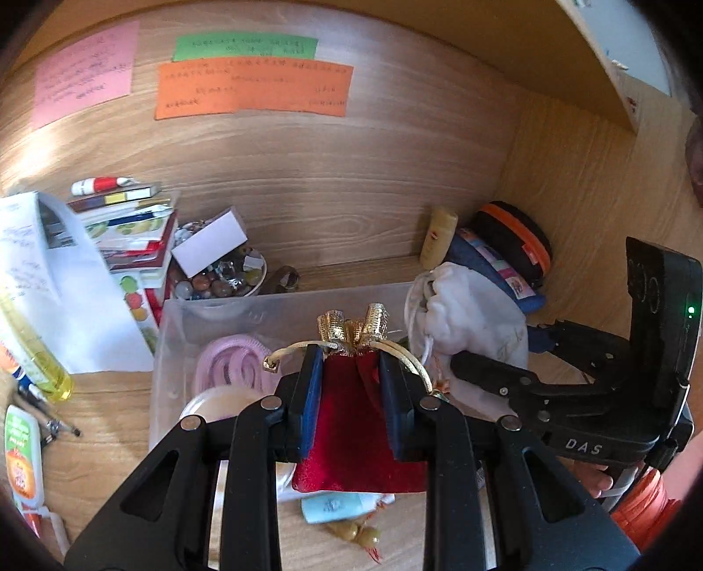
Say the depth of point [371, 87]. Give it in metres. 0.249 m
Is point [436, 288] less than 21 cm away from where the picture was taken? yes
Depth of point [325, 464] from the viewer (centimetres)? 9.1 cm
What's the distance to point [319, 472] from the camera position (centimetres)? 9.0 cm
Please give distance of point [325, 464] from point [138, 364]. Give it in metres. 0.227 m
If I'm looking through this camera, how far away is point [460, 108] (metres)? 0.301 m
